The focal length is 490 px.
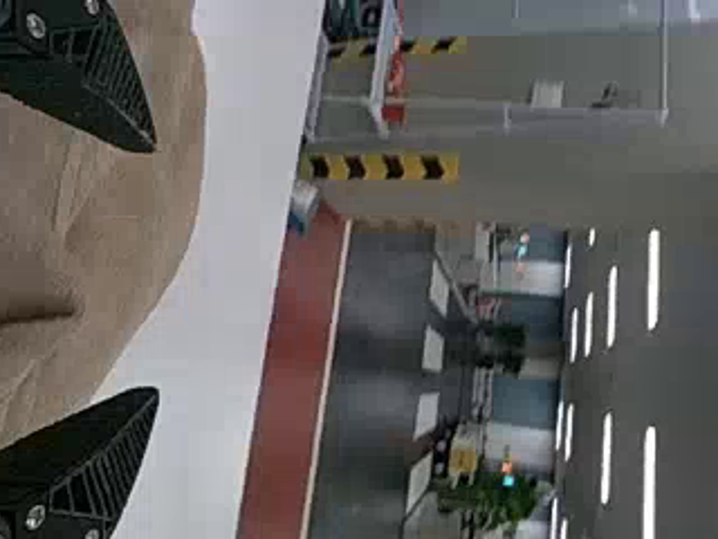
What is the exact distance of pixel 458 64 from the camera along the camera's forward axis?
2.325 m

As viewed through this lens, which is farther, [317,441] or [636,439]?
[636,439]

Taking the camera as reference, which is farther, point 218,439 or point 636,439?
point 636,439

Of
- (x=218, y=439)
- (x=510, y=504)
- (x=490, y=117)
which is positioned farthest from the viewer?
(x=510, y=504)

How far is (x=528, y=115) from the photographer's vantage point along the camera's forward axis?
7.144 feet

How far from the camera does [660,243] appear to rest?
5.873 meters

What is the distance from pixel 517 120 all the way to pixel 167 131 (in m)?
2.054

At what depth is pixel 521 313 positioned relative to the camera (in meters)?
14.445

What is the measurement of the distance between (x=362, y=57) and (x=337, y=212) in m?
0.932

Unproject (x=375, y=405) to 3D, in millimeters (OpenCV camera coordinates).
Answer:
(149, 1227, 4416)

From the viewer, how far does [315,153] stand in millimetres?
2434

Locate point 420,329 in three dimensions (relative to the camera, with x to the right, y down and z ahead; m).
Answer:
(0.794, 0.768, 6.337)

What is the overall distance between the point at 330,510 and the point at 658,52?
329.0cm

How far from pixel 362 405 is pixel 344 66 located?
104.65 inches

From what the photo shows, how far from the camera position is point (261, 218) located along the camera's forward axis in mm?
562

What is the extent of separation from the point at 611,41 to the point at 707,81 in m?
0.415

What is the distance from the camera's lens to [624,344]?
7207mm

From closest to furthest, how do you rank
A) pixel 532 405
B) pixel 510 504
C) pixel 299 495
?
1. pixel 299 495
2. pixel 510 504
3. pixel 532 405

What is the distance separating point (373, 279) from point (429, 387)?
3.804 metres

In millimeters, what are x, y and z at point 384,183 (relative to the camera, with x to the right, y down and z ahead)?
(129, -438, 2474)

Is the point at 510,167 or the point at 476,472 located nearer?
the point at 510,167

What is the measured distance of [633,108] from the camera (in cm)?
205.3

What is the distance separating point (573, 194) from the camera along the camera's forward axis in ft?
7.489
